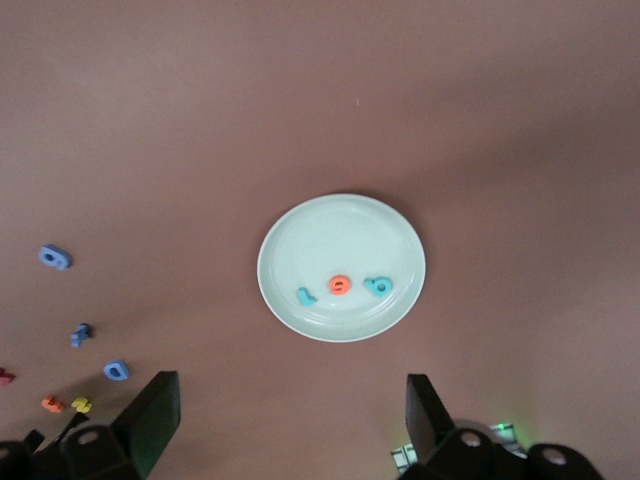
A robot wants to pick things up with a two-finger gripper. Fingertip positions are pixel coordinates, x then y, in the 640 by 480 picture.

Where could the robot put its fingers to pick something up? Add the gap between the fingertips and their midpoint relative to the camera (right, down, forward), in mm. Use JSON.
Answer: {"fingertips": [[71, 329], [95, 334]], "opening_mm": 33, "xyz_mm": [-327, 124, 526]}

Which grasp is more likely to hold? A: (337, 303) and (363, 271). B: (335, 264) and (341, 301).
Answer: B

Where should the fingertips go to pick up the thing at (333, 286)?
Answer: [[337, 266], [341, 299]]

